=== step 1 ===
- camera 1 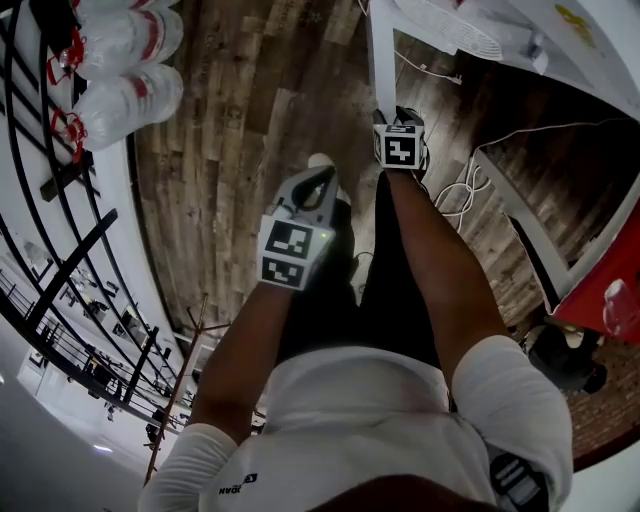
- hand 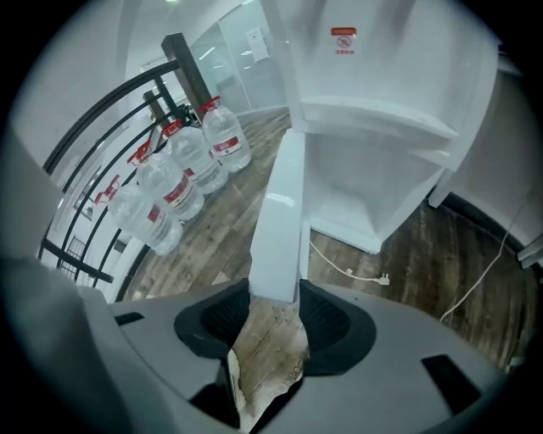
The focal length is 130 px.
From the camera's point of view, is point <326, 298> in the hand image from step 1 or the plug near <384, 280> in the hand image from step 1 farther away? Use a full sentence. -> From the camera's viewpoint, the farther of the plug near <384, 280> in the hand image from step 1 and point <326, 298> in the hand image from step 1 is the plug near <384, 280> in the hand image from step 1.
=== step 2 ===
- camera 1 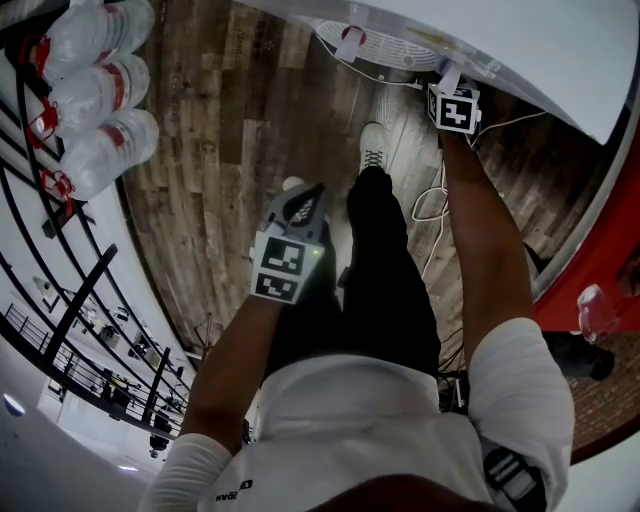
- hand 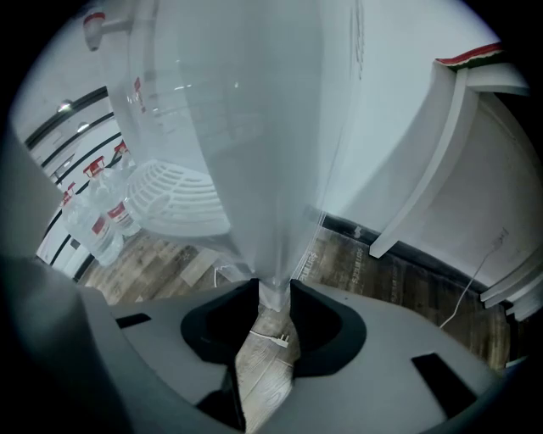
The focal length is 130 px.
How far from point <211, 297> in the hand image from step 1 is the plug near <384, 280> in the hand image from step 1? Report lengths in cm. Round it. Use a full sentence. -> The Euclidean distance from the plug near <384, 280> in the hand image from step 1 to point <211, 297> in the hand image from step 1 measures 52 centimeters.
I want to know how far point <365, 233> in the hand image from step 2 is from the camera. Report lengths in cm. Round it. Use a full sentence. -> The depth of point <365, 233> in the hand image from step 2 is 50 centimeters.
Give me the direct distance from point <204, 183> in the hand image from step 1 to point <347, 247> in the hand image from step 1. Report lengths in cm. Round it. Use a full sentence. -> Point <204, 183> in the hand image from step 1 and point <347, 247> in the hand image from step 1 are 92 centimeters apart.
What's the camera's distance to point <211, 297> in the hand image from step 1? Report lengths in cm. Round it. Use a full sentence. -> The camera's distance to point <211, 297> in the hand image from step 1 comes out to 7 centimeters.
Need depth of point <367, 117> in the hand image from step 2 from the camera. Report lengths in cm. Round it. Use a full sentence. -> The scene depth at point <367, 117> in the hand image from step 2 is 25 centimeters.
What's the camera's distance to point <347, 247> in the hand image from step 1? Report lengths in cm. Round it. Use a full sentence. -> Relative to the camera, point <347, 247> in the hand image from step 1 sits at a depth of 44 centimeters.
